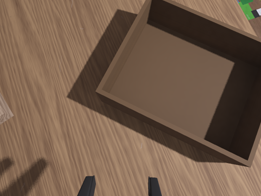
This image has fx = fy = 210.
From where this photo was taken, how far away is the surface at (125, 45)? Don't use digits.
two hundred twenty-five millimetres
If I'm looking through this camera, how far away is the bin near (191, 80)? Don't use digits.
two hundred sixty-six millimetres
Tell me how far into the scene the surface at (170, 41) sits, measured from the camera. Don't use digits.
two hundred seventy-eight millimetres
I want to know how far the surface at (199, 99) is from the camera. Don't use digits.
two hundred sixty millimetres
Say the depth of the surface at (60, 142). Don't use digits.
two hundred fifty millimetres
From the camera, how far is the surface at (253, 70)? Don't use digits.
two hundred seventy millimetres
